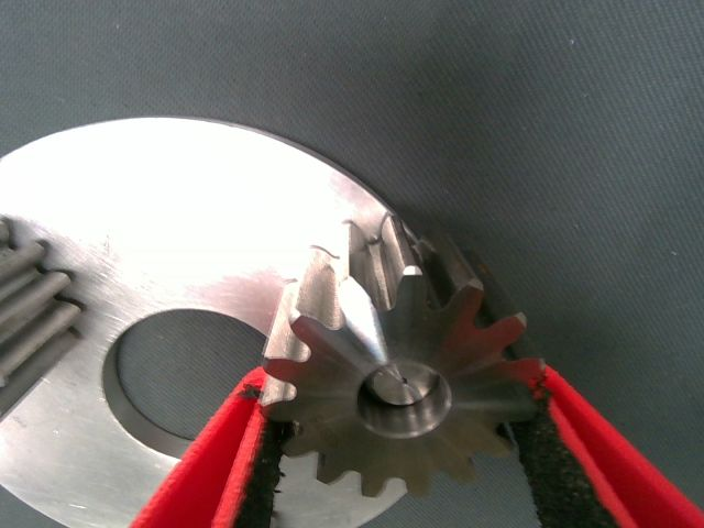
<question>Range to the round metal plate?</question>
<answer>roughly 9.3cm</answer>
